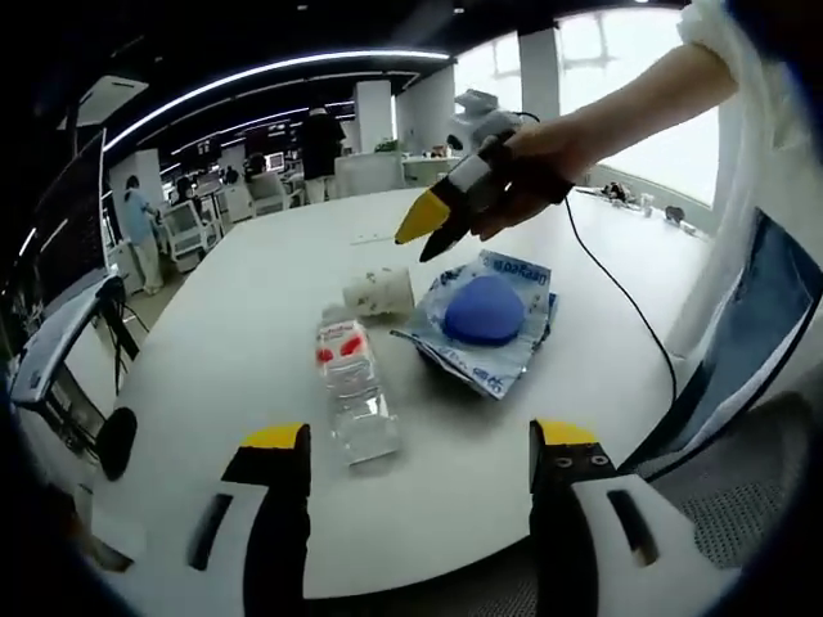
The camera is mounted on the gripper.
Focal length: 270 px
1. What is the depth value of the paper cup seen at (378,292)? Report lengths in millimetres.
306 mm or so.
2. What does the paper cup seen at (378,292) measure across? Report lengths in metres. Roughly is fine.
I'd estimate 0.05 m.
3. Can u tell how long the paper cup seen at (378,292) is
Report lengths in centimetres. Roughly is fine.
8 cm, roughly.
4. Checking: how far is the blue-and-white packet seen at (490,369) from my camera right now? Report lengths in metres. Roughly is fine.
The depth is 0.22 m.
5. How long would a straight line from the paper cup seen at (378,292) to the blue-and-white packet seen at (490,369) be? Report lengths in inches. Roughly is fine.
Best guess: 6 in.
